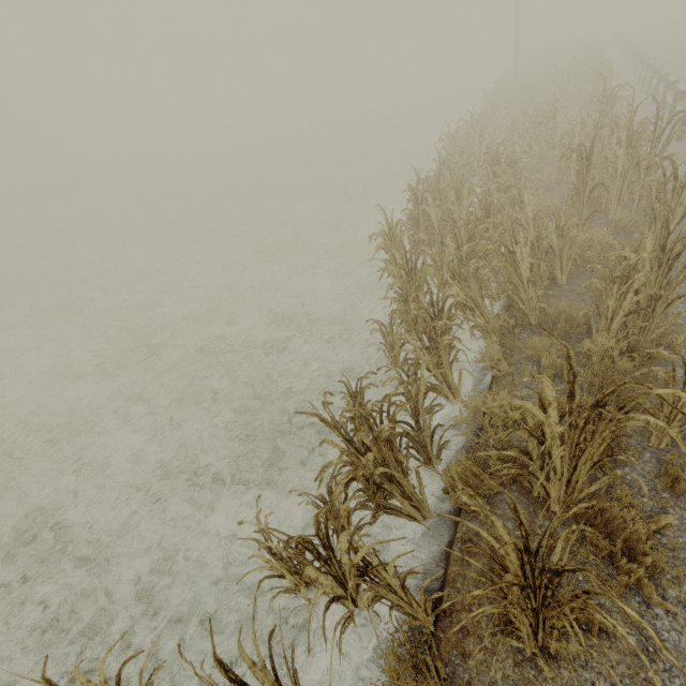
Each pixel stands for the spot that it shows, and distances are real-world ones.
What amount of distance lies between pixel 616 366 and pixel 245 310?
763cm

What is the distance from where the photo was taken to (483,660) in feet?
8.33

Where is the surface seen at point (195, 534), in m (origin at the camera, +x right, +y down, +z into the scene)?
(-1.87, 2.42, 4.34)

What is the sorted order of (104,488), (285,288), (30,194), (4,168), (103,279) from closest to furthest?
1. (104,488)
2. (285,288)
3. (103,279)
4. (30,194)
5. (4,168)

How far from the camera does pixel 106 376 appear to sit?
7.90m

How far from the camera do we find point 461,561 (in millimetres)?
3148

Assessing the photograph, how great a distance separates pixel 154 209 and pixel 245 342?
20.9 m

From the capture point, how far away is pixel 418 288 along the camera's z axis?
561cm

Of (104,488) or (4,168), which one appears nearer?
(104,488)

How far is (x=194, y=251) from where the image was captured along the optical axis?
14008 mm

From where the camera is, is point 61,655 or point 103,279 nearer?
point 61,655

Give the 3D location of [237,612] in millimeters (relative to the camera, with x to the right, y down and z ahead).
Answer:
(-1093, 2791, 3551)

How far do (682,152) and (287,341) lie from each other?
1141 cm

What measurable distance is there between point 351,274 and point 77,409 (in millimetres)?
6814

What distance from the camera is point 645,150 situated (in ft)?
19.7

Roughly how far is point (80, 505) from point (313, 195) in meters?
15.1

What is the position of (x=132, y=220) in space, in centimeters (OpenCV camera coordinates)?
(-1355, -789, 2206)

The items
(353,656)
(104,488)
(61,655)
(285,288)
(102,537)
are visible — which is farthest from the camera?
(285,288)

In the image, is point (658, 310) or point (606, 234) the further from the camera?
point (606, 234)

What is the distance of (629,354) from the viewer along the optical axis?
4.01 m

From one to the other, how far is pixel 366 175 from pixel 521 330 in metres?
14.7
